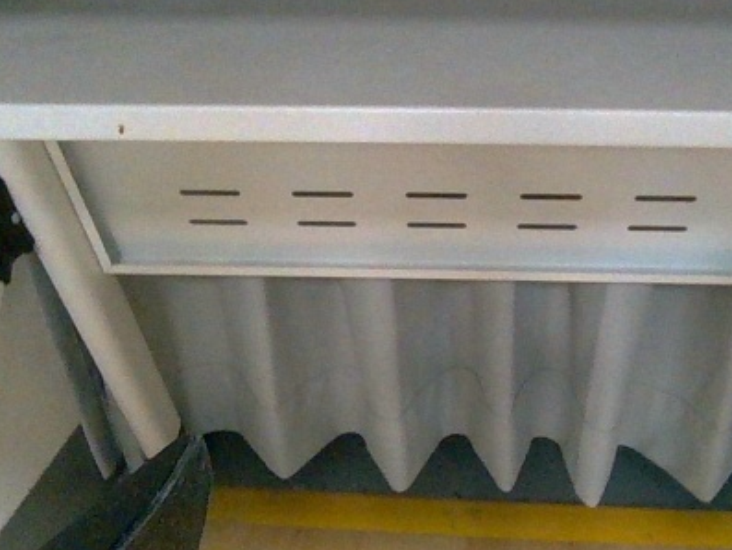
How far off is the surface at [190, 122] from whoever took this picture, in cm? 35.2
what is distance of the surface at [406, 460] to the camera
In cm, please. 76.9
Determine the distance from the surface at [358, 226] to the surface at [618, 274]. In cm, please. 21.7
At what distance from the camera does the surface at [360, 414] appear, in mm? 799
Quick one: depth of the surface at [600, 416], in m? 0.683
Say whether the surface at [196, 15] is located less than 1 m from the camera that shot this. Yes
